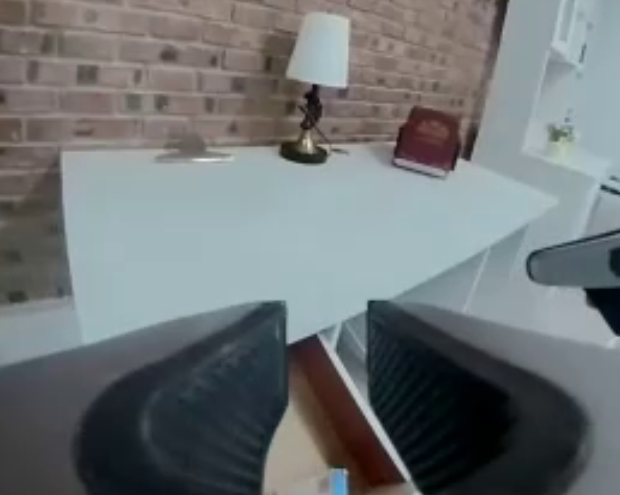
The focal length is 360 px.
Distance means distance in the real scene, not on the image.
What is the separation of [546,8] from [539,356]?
179.3 centimetres

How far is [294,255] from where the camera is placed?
21.49 inches

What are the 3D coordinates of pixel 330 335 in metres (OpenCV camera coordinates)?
(0.031, 0.139, 0.596)

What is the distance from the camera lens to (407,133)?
3.289 feet

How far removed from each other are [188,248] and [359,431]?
37.6 centimetres

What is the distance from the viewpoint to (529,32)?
126.0 cm

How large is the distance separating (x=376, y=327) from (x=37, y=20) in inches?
30.65

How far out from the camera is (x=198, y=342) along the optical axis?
93 millimetres

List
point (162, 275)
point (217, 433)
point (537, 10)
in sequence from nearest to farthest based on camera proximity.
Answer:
1. point (217, 433)
2. point (162, 275)
3. point (537, 10)

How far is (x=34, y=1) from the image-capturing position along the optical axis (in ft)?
1.538

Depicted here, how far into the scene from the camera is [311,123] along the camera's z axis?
88.9cm

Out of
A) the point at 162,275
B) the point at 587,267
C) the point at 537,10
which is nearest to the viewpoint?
the point at 587,267

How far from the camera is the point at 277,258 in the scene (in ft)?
1.745

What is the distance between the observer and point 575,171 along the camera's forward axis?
1337 millimetres

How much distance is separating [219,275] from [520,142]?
1.553 metres

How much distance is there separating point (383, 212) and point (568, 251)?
0.511m

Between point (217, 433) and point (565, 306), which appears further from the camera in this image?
point (565, 306)

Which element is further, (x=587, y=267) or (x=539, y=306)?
(x=539, y=306)

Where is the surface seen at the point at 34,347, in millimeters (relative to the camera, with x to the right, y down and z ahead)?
(-629, 274, 773)

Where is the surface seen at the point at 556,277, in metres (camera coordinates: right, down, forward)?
(0.171, 0.031, 0.235)

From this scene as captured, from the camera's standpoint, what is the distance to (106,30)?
0.579 meters

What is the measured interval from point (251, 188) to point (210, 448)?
65.8 cm

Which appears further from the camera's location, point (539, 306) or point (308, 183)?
point (539, 306)
